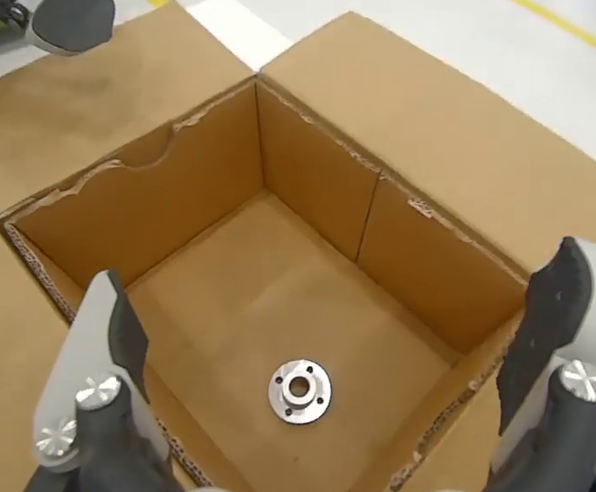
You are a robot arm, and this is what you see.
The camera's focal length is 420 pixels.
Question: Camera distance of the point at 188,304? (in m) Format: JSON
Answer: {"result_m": 0.432}

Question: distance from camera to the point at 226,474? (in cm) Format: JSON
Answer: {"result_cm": 32.0}

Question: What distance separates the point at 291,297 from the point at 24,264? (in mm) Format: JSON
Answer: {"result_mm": 227}

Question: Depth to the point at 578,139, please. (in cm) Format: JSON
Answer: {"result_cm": 153.7}

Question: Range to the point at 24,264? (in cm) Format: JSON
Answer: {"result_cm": 29.0}

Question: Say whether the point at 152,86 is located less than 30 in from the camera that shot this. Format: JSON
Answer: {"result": true}

